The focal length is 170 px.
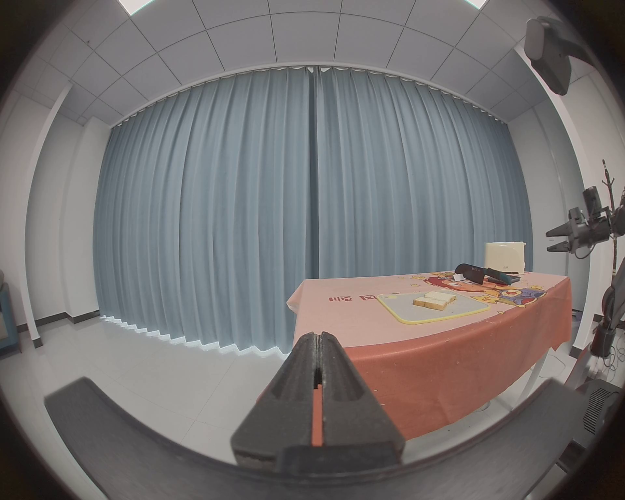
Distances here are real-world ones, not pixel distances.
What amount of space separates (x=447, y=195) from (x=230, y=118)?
2.208 meters

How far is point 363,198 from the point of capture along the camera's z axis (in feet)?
4.295

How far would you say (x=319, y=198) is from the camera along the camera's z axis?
4.137ft

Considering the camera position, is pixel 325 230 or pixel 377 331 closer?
pixel 377 331

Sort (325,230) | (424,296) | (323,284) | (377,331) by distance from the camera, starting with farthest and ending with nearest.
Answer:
(325,230) > (323,284) > (424,296) > (377,331)

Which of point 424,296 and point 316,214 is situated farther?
point 316,214

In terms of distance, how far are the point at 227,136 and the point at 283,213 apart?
3.127 ft

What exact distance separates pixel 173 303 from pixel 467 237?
2.897m

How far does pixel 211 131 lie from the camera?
130.8cm

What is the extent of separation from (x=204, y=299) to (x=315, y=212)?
4.002 feet

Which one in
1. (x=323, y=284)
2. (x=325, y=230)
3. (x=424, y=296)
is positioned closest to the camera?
(x=424, y=296)

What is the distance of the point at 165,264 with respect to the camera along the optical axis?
1.278 metres

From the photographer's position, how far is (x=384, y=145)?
1.297 meters

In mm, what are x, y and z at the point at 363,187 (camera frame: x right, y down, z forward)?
(421, -485, 1304)

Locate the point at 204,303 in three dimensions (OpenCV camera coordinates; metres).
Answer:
(-0.943, 0.494, 1.300)

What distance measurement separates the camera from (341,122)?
4.199 ft

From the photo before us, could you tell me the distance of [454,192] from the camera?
4.203 feet

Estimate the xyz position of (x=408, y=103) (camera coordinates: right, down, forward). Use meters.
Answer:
(1.030, -1.528, 1.301)

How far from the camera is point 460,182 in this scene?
4.180ft

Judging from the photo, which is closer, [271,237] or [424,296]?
[424,296]

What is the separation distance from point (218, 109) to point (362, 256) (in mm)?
2012

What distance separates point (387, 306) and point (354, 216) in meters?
1.028

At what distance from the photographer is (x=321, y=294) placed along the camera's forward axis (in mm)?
531
